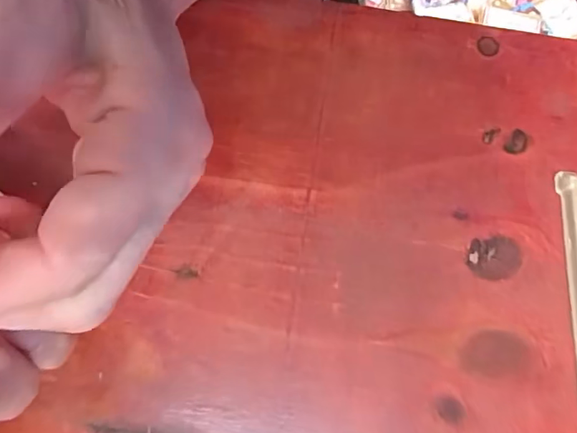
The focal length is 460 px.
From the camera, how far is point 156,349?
0.219 m

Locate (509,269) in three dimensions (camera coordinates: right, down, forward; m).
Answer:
(0.106, 0.023, 0.233)

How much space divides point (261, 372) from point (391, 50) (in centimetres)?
17.6

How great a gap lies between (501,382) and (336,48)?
18.2 centimetres

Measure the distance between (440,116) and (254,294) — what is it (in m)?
0.132

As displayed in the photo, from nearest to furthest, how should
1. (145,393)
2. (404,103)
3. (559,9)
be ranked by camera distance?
(145,393) → (404,103) → (559,9)

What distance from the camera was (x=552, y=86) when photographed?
24.7 cm

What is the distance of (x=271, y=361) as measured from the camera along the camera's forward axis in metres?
0.221

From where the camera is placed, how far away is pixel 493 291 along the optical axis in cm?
23.3

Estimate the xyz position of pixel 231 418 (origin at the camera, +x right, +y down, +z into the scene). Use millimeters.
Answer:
(-25, 87, 218)

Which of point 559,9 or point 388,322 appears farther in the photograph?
point 559,9

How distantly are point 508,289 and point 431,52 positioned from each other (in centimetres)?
12.7

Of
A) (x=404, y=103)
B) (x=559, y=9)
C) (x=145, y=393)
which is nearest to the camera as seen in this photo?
(x=145, y=393)

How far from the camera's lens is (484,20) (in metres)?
0.574

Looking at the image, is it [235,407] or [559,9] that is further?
[559,9]

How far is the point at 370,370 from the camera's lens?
0.733 ft

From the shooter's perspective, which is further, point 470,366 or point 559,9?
point 559,9

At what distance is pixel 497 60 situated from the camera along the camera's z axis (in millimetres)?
248

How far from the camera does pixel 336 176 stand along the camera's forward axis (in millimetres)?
236

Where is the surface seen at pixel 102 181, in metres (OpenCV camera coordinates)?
(-0.040, -0.008, 0.099)

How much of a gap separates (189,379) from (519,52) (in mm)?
238

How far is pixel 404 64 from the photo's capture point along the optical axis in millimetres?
244

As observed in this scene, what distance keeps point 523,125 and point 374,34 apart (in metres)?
0.092
